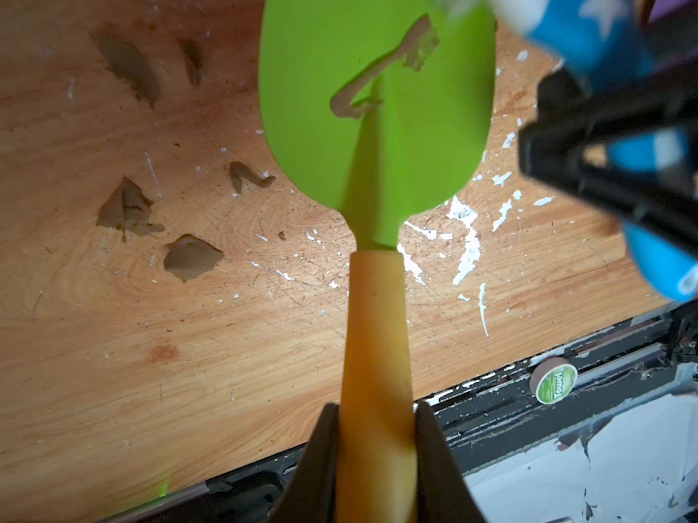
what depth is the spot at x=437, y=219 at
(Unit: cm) 19.1 cm or so.
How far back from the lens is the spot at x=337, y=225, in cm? Its depth is about 18.3 cm.
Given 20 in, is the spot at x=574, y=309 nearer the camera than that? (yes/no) Yes.
